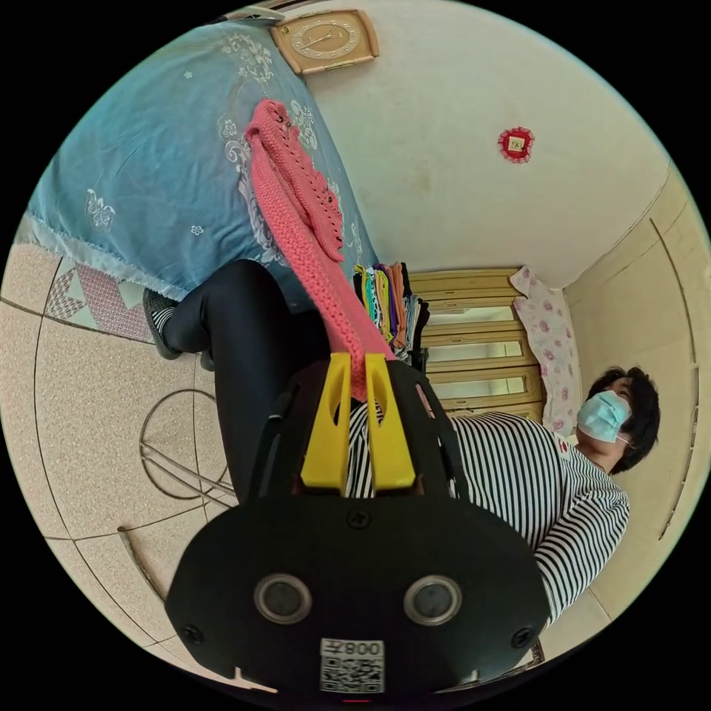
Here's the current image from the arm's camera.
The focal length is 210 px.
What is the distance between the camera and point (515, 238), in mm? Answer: It's roughly 1401 millimetres from the lens.
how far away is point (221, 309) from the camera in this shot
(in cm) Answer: Close to 30.2 centimetres.
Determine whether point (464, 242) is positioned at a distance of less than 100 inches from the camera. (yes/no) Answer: Yes.
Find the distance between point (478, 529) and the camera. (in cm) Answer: I'd estimate 4.1 centimetres.
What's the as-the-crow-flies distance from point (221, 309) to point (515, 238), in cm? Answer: The distance is about 231.1 centimetres.
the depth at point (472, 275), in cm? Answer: It's 200.2 centimetres away.
